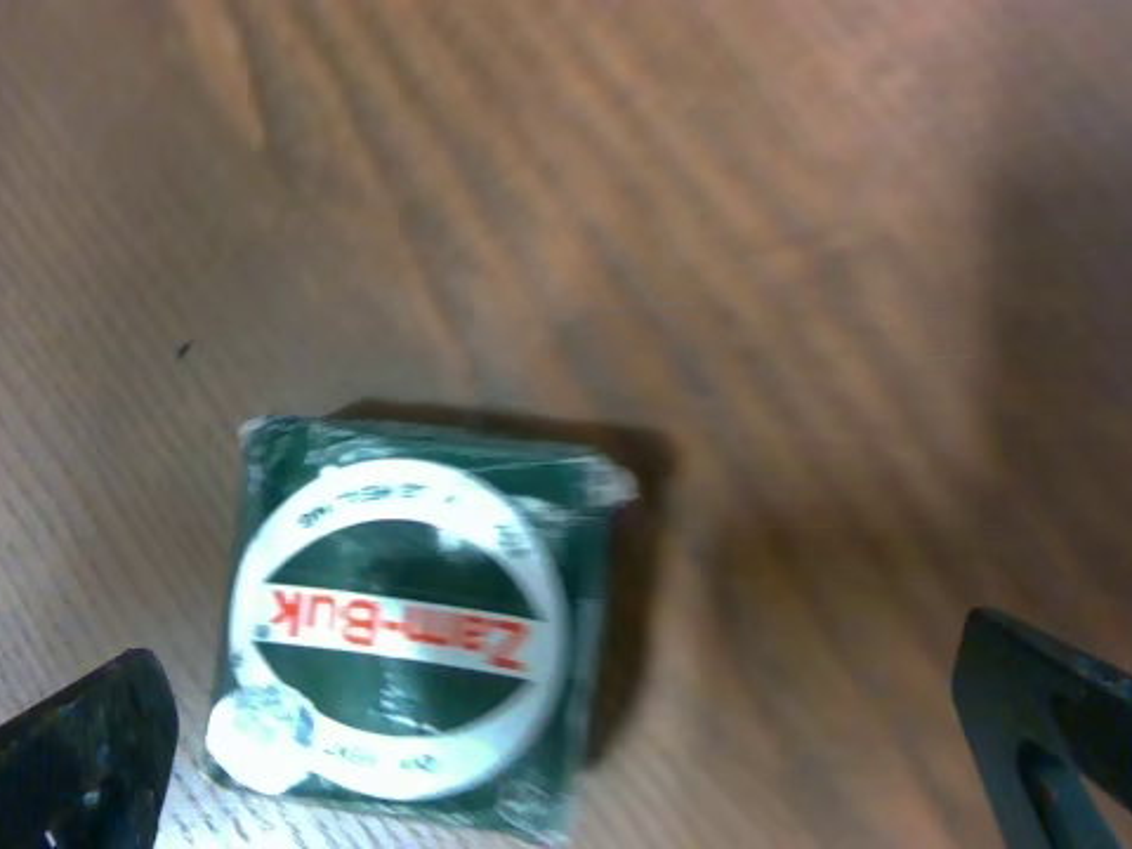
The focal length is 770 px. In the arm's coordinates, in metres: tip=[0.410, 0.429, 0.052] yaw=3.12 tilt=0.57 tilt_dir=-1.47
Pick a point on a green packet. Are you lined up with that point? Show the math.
Green packet: at (404, 675)
Going straight down, the gripper lands at: (555, 663)
Offset right in the picture ≈ -0.024 m
Offset up in the picture ≈ -0.003 m
Picture right, in the arm's axes = (cos(yaw), sin(yaw)) = (cos(3.12), sin(3.12)) = (-1.000, 0.022)
Picture up, in the arm's axes = (-sin(yaw), cos(yaw)) = (-0.022, -1.000)
Move = offset right * picture right + offset up * picture up = -0.024 * (-1.000, 0.022) + (-0.003) * (-0.022, -1.000) = (0.024, 0.002) m
Target = tip + move = (0.410, 0.429) + (0.024, 0.002) = (0.434, 0.431) m
Distance to move = sqrt(0.024^2 + 0.002^2) = 0.024 m
Lined up (within 0.02 m)? 0.024 >= 0.02, so no
